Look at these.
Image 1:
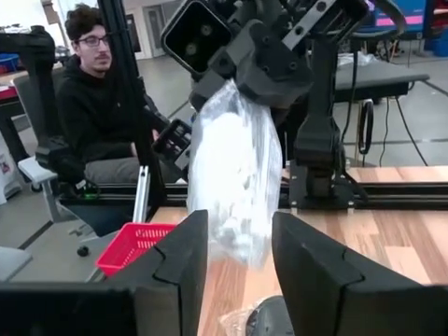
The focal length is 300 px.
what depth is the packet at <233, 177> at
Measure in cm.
14.3 cm
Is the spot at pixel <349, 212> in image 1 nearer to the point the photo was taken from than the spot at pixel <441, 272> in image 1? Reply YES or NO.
NO
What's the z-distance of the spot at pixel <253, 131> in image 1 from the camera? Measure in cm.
15.6 cm
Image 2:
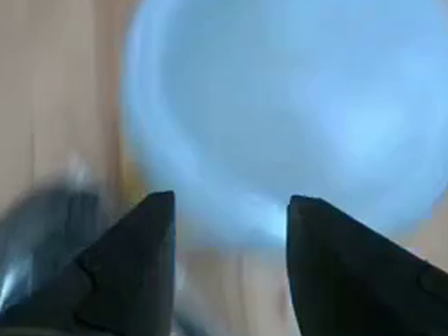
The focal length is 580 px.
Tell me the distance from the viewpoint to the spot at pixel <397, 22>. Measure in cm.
17.7 cm
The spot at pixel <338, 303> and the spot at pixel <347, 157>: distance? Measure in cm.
9.0 cm
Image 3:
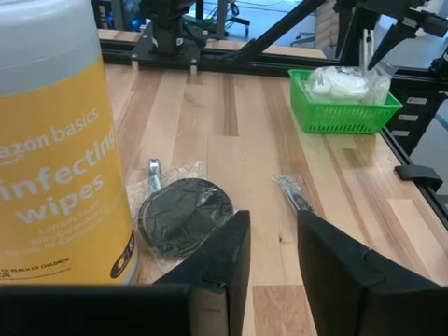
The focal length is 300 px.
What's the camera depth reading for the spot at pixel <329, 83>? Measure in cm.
41.8 cm
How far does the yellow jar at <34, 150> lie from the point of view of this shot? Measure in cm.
13.9 cm
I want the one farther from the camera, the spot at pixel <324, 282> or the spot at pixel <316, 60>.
the spot at pixel <316, 60>
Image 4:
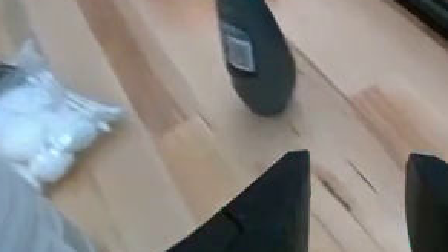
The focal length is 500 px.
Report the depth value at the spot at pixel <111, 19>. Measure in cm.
46.8 cm
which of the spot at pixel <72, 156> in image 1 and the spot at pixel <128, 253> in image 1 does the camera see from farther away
the spot at pixel <72, 156> in image 1
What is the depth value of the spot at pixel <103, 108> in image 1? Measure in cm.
140.2 cm
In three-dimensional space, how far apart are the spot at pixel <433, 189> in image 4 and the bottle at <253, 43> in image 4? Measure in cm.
22.5 cm
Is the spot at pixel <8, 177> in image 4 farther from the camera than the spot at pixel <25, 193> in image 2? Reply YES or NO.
NO
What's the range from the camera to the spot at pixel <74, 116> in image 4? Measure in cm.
37.4 cm
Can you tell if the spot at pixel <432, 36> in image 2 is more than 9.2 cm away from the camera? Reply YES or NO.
YES
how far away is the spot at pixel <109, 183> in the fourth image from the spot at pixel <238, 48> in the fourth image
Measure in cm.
13.1 cm
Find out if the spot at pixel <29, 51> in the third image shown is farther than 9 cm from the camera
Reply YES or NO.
YES
